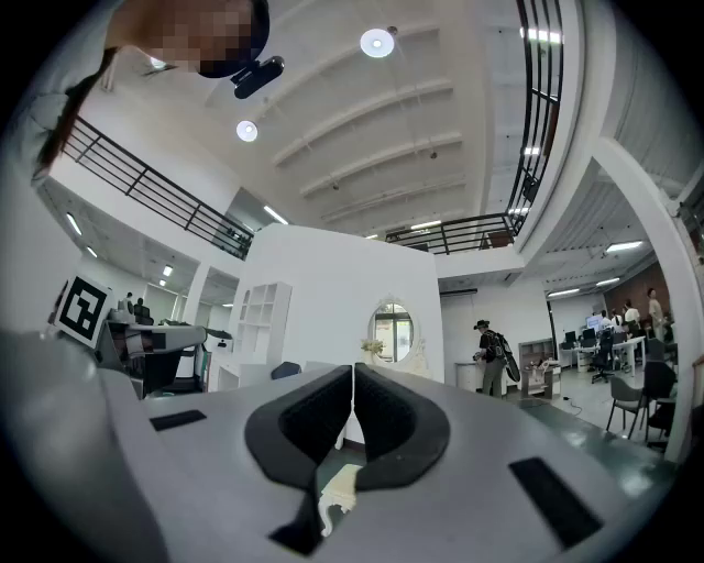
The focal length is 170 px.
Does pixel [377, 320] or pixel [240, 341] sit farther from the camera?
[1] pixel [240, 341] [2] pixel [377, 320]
1
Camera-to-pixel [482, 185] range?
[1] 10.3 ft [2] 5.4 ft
1
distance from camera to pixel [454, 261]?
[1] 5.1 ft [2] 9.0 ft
2
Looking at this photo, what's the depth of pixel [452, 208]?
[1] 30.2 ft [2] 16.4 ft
2
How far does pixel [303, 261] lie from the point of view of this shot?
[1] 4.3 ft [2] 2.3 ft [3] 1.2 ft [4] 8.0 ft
4
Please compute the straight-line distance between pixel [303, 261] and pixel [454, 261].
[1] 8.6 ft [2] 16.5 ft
1
